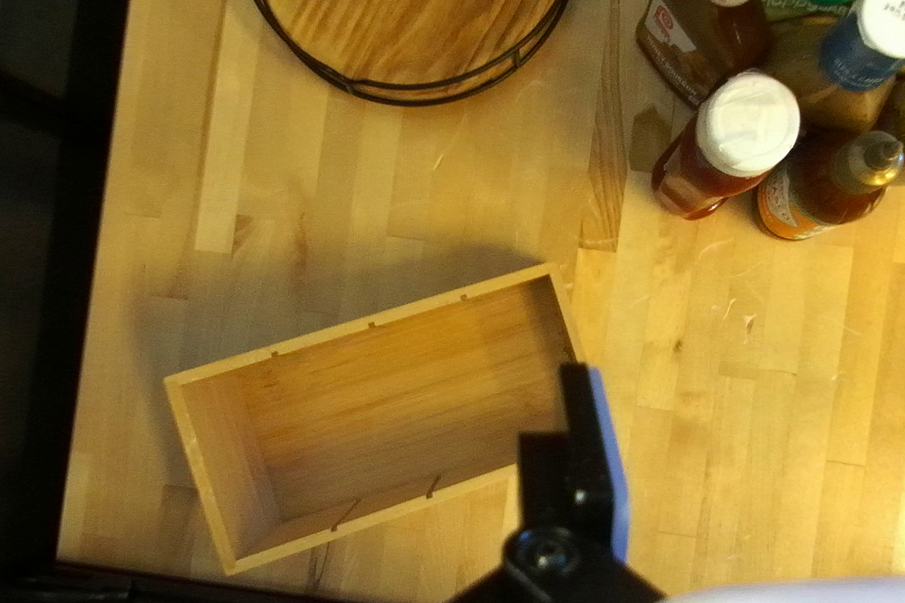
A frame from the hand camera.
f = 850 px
Jaw opening for the white cap @ [749, 113]? Tell me briefly. Just about 0.06 m.
Report the point-to-point distance between the white cap @ [749, 113] and the slanted wooden box @ [352, 421]. Tell me briefly. About 0.34 m, straight-line.
Is it the slanted wooden box @ [352, 421] or the white cap @ [749, 113] that's farther from the camera? Tell me briefly. My answer is the slanted wooden box.
